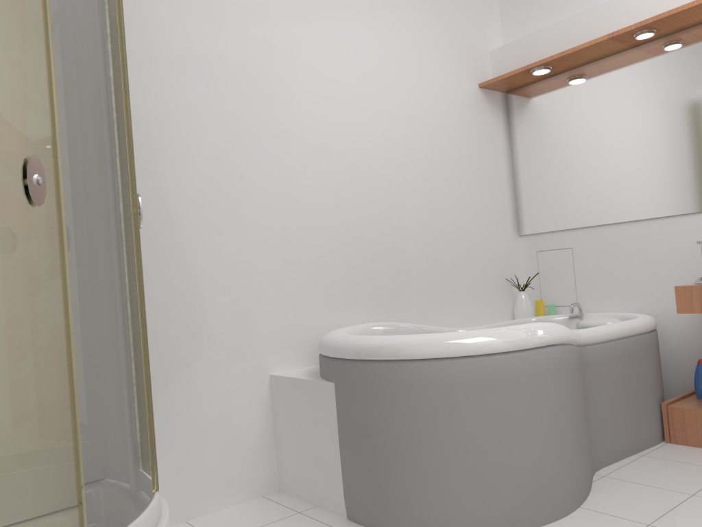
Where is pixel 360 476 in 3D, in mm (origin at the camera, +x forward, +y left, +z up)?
(2114, -32, -740)

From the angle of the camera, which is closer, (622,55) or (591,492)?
(591,492)

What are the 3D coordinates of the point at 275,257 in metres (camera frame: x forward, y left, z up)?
(2.63, 0.33, 0.03)

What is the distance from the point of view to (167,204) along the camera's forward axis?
2.34 metres

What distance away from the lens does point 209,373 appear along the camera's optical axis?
2.40m

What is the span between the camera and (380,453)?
6.72 feet

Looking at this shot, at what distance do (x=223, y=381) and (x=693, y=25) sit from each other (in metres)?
2.71

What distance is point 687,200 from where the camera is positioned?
9.75ft

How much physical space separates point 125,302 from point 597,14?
8.94 feet

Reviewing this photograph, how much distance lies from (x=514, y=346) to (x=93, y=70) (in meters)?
1.70

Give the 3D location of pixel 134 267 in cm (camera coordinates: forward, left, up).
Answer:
(189, 67, -1)

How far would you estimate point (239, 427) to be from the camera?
8.07 feet

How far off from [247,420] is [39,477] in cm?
128

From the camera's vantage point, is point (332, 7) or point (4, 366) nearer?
point (4, 366)

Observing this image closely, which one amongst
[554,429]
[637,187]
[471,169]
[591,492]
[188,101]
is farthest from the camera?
[471,169]

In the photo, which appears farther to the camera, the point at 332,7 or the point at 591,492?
the point at 332,7

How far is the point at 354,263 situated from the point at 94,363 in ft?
4.09

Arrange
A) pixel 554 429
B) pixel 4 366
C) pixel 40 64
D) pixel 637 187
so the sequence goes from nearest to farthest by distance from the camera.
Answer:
pixel 4 366 → pixel 40 64 → pixel 554 429 → pixel 637 187

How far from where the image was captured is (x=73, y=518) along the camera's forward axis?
1305mm

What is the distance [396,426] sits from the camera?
2.01 metres

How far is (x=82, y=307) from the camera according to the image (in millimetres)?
2110

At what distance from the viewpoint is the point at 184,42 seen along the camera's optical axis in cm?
243

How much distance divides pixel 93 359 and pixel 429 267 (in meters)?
1.74
